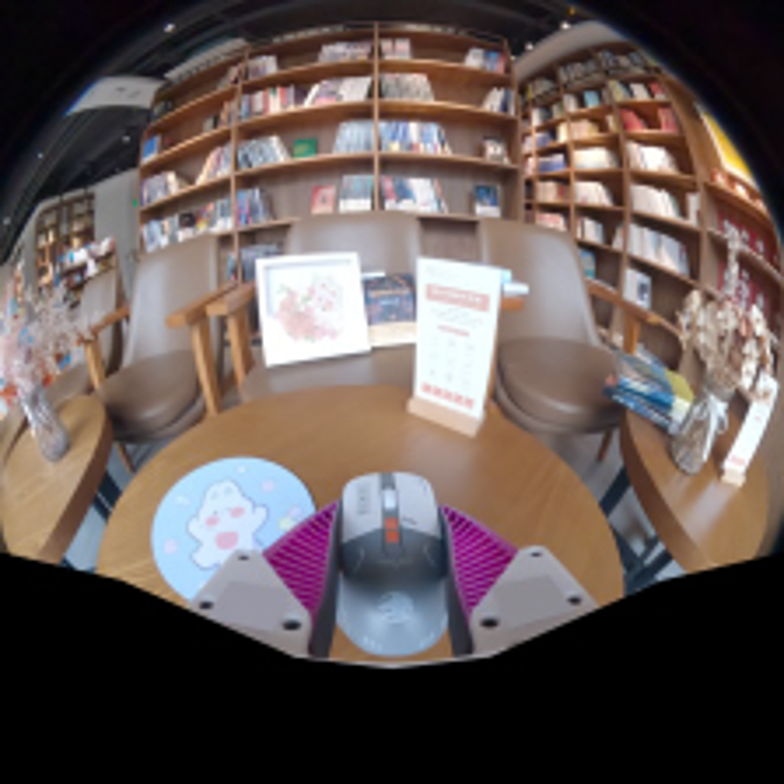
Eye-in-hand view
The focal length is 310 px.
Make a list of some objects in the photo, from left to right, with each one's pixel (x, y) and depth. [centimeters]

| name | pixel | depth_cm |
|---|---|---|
| brown leather chair | [155, 393] | 66.0 |
| round blue mouse pad | [225, 505] | 28.6 |
| white picture frame | [309, 306] | 77.6 |
| brown leather chair | [386, 243] | 89.3 |
| dark blue book | [390, 302] | 86.8 |
| dark blue book | [404, 194] | 148.1 |
| white sign with wooden base | [456, 302] | 34.3 |
| brown leather chair | [554, 369] | 77.4 |

